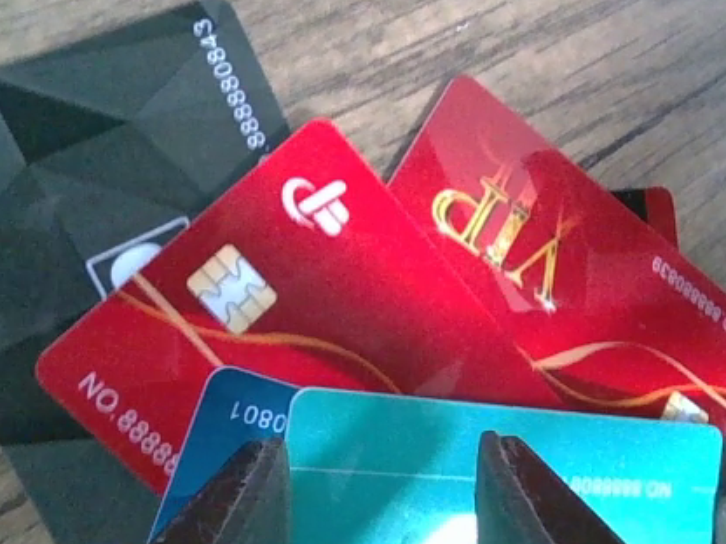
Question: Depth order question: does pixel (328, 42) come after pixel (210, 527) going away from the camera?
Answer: Yes.

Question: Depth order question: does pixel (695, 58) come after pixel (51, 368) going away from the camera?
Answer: Yes.

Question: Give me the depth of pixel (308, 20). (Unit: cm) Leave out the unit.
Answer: 10.4

